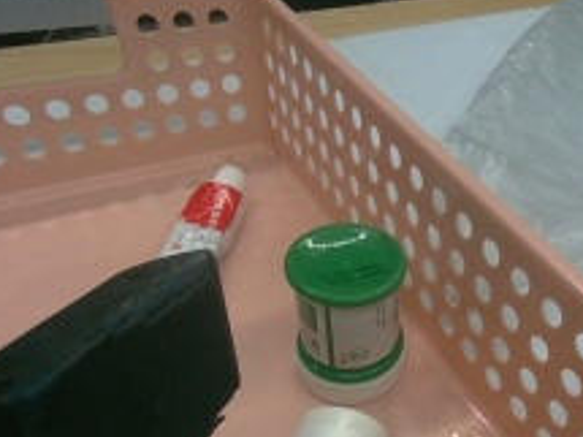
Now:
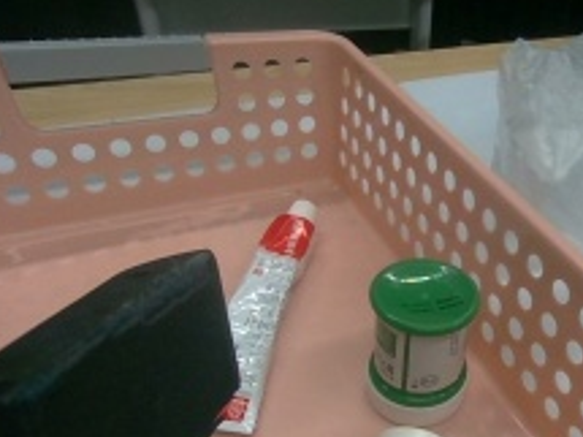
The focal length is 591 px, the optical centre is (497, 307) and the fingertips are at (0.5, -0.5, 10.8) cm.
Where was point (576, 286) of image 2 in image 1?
[506, 246]
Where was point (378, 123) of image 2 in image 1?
[302, 79]
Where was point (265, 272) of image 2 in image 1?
[185, 246]
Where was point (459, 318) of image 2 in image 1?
[383, 286]
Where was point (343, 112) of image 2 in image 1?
[268, 69]
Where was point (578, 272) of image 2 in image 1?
[508, 232]
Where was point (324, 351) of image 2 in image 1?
[252, 328]
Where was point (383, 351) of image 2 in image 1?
[306, 326]
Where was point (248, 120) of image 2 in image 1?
[162, 81]
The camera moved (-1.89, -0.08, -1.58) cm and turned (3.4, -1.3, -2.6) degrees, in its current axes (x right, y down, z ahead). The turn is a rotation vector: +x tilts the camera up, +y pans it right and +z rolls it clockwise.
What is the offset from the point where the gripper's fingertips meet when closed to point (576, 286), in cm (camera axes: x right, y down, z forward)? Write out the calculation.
Same point in image 1: (506, 246)
Lens distortion: small
Without the rotation = (506, 246) rotated by (-3.4, 1.3, 2.6) degrees = (521, 282)
Shift in x = 521 - 576 = -55 px
Pixels from centre = 521 - 497 = 24 px
Depth = (focal length * move right - pixels from centre * move ahead) / shift = (591 * (-1.89) - 24 * (-1.58)) / (-55) = (-1116.99 - (-37.92)) / (-55) = -1079.07 / (-55) = 19.6 cm
Right of the camera = (x - centre x) * depth / focal length = (576 - 497) * 19.6 / 591 = 2.6 cm
Down from the camera = (y - centre y) * depth / focal length = (286 - 307) * 19.6 / 591 = -0.7 cm
From the fingertips = (right, down, depth) - fingertips = (2.6, -0.7, 19.6) - (0.5, -0.5, 10.8) = (2.1, -0.2, 8.8) cm
Is that point where the fingertips would close? no
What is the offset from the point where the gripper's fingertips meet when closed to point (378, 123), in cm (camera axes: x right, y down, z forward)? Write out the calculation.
Same point in image 1: (302, 79)
Lens distortion: small
Without the rotation = (302, 79) rotated by (-3.4, 1.3, 2.6) degrees = (330, 112)
Shift in x = 330 - 378 = -48 px
Pixels from centre = 330 - 497 = -167 px
Depth = (focal length * move right - pixels from centre * move ahead) / shift = (591 * (-1.89) - (-167) * (-1.58)) / (-48) = (-1116.99 - 263.86) / (-48) = -1380.85 / (-48) = 28.8 cm
Right of the camera = (x - centre x) * depth / focal length = (378 - 497) * 28.8 / 591 = -5.8 cm
Down from the camera = (y - centre y) * depth / focal length = (123 - 307) * 28.8 / 591 = -9.0 cm
From the fingertips = (right, down, depth) - fingertips = (-5.8, -9.0, 28.8) - (0.5, -0.5, 10.8) = (-6.3, -8.5, 18.0) cm
Is that point where the fingertips would close? no
